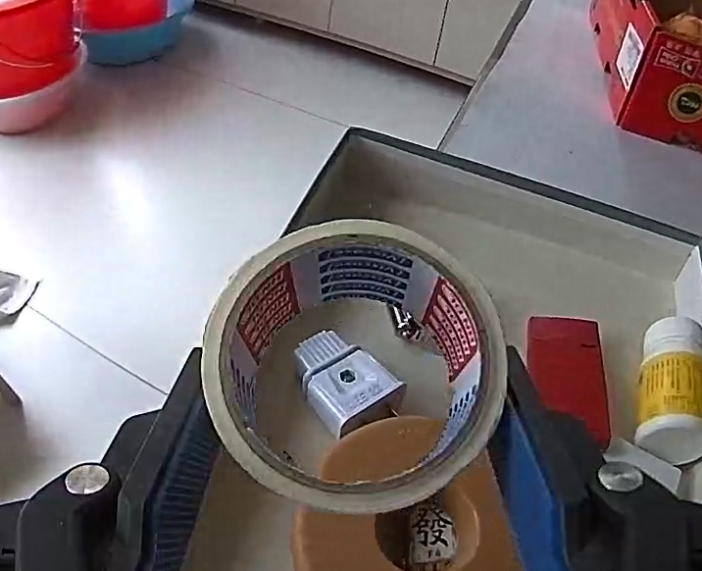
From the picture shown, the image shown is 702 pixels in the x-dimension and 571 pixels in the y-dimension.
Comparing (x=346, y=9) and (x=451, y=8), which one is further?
(x=346, y=9)

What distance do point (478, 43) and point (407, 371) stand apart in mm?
1200

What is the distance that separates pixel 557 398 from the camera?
0.231 metres

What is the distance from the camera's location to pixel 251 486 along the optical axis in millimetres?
210

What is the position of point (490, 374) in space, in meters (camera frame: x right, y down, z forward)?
(0.023, 0.015, 0.098)

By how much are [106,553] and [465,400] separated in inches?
2.51

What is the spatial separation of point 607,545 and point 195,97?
135.0 cm

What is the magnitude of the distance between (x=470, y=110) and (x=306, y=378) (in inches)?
10.08

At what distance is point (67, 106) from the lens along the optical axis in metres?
1.208

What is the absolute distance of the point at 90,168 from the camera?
1.092 m

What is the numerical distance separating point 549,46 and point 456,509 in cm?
44.6

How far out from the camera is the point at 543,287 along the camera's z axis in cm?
29.4

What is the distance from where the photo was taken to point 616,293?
298mm

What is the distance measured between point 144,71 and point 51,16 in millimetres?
335

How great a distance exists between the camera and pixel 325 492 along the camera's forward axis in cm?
9.0

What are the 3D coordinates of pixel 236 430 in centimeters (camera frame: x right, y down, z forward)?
(-1.8, 2.3, 9.3)

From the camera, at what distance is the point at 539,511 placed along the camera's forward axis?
3.15 inches

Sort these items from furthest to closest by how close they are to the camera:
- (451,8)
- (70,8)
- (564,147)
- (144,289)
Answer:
(451,8) > (70,8) > (144,289) > (564,147)

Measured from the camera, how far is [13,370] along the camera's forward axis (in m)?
0.796

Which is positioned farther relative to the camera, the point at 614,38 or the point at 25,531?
the point at 614,38

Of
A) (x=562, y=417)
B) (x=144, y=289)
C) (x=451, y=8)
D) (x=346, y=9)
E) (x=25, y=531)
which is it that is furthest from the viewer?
(x=346, y=9)

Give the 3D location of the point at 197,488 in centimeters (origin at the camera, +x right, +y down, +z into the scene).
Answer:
(-2.5, 3.4, 9.5)
